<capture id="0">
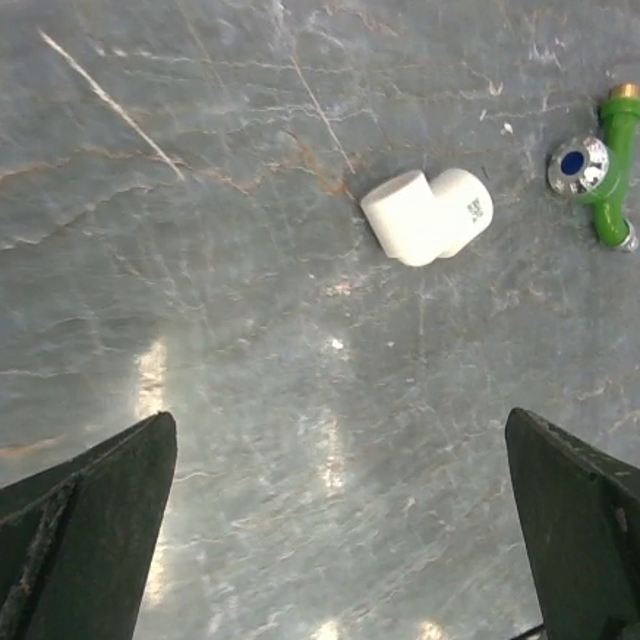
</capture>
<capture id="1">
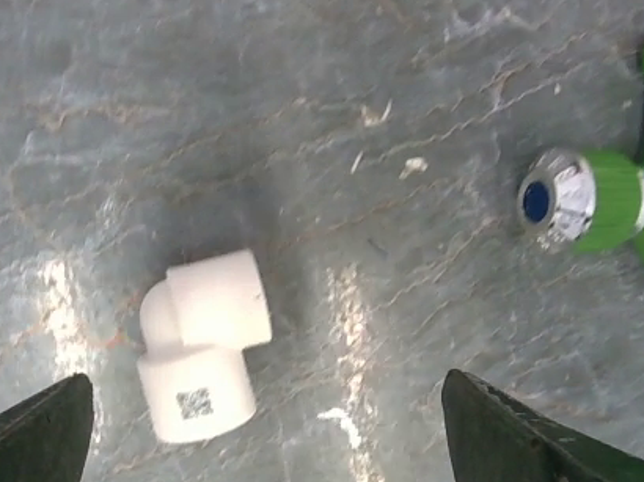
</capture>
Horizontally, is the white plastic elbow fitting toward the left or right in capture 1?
left
